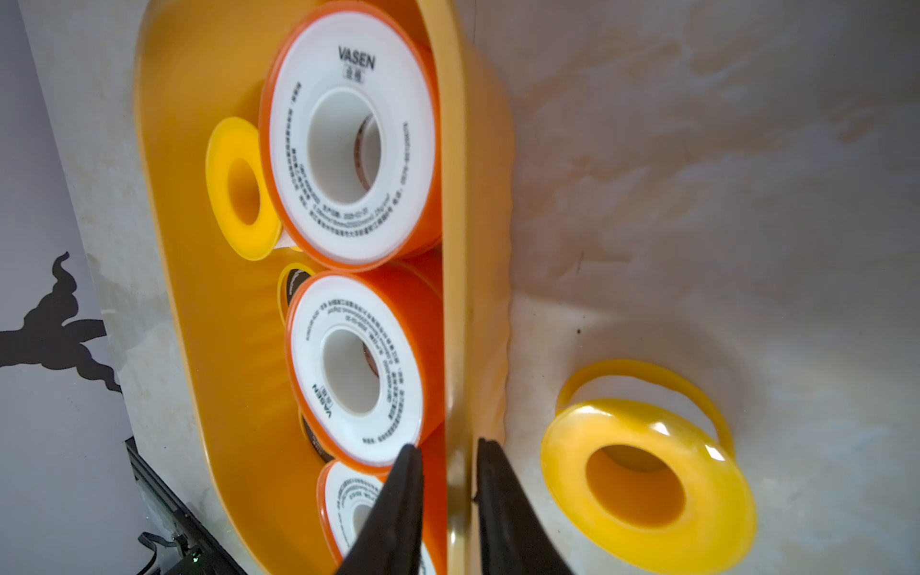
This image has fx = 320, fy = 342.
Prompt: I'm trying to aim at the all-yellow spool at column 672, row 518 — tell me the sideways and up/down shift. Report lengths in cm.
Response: Right by 6.8 cm, down by 1.9 cm

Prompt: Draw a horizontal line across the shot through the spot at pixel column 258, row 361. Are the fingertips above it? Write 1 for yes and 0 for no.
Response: 0

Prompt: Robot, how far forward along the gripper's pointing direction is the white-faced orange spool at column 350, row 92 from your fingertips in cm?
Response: 5.2 cm

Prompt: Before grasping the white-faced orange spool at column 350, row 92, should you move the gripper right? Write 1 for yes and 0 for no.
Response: 0

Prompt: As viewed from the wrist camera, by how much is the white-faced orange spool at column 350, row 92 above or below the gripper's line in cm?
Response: Up by 9.1 cm

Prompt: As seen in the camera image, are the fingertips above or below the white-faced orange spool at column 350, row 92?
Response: Below

